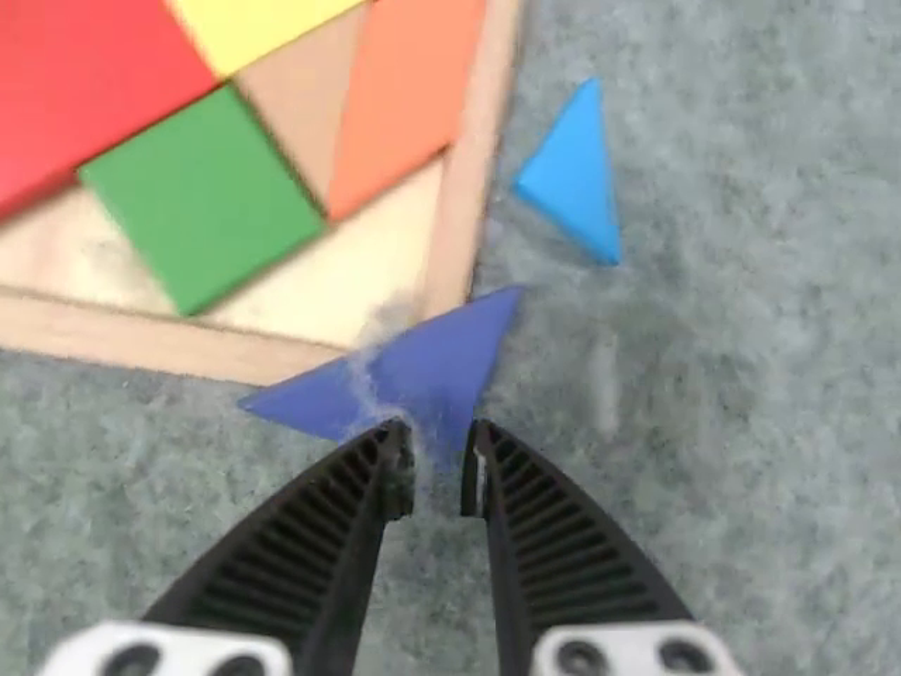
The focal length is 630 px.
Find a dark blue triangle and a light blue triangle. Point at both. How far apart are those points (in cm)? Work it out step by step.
Dark blue triangle: pixel (407, 373), depth ~ 14.3 cm
Light blue triangle: pixel (577, 178), depth ~ 15.8 cm
Difference across the image ~ 6.3 cm
Depth difference = 15.8 - 14.3 = 1.5 cm
Straight-line distance = sqrt(difference across the image**2 + depth difference**2) = sqrt(6.3**2 + 1.5**2) = 6.5 cm
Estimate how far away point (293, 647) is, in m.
0.078
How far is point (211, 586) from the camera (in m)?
0.083
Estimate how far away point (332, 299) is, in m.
0.147
